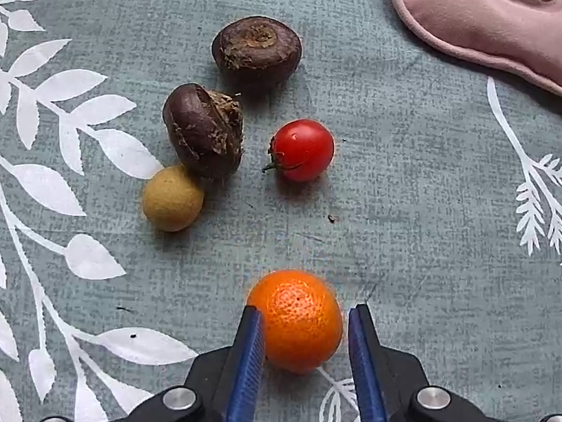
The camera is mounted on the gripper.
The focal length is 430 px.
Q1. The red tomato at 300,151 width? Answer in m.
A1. It's about 0.027 metres across.

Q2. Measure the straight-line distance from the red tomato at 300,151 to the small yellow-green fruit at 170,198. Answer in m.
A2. My estimate is 0.058 metres.

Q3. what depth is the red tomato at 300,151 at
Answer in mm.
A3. 179 millimetres or so.

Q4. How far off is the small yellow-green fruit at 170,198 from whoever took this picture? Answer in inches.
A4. That's 6.4 inches.

